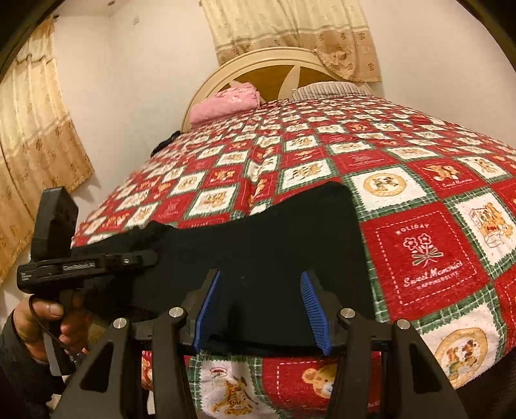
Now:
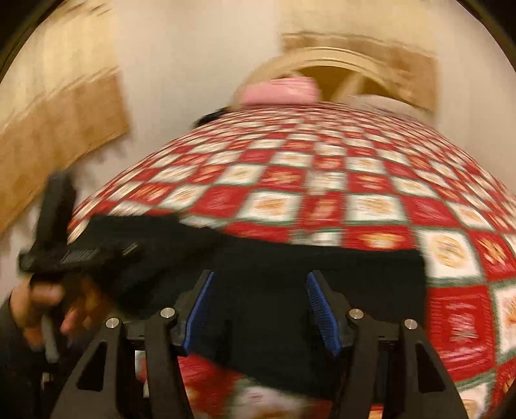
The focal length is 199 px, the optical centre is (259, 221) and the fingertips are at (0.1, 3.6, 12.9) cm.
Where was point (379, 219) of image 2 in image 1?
[309, 180]
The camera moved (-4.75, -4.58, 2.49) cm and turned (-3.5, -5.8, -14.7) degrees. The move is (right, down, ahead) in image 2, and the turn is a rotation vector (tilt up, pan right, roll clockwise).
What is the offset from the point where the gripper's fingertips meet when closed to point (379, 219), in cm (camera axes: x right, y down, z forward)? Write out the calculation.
In image 1: (309, 180)
Lens distortion: too large to triangulate
Depth by eye: about 22.7 cm
Right of the camera: about 15.8 cm
Down from the camera: about -0.3 cm
Offset = (right, down, depth) - fingertips = (15.8, -0.3, 22.7) - (0.1, 3.6, 12.9) = (15.7, -3.9, 9.8) cm
Between the fingers? no
